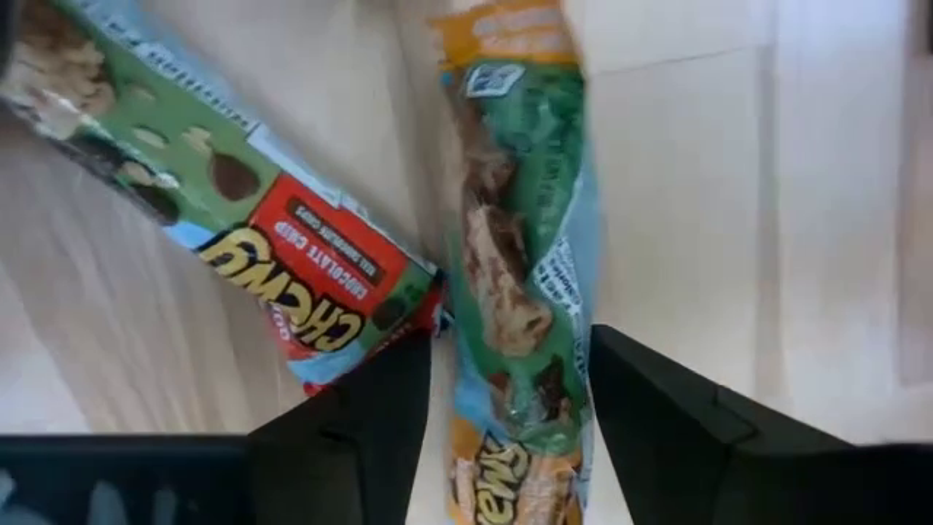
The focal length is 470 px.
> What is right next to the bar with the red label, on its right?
another wrapped bar with orange ends
> Which one is less far from the gripper tips: the red-labelled chewy bar seen at 277,239 or the green-and-blue bar seen at 519,292?
the green-and-blue bar
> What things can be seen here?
two wrapped snack bars, black gripper fingers, pale wooden surface
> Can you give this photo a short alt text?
Two wrapped snack bars lie on a pale wooden surface, one of them between the black fingers of a gripper.
